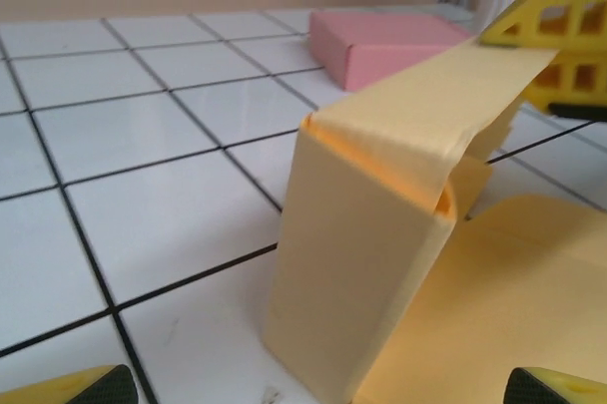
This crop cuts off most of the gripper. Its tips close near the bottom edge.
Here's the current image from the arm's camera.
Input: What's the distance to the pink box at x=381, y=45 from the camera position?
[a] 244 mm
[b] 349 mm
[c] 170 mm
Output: [b] 349 mm
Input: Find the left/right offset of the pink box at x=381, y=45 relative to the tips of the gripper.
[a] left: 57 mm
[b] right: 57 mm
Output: [b] right: 57 mm
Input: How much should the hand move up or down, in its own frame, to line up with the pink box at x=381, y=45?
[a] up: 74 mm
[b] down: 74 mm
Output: [a] up: 74 mm
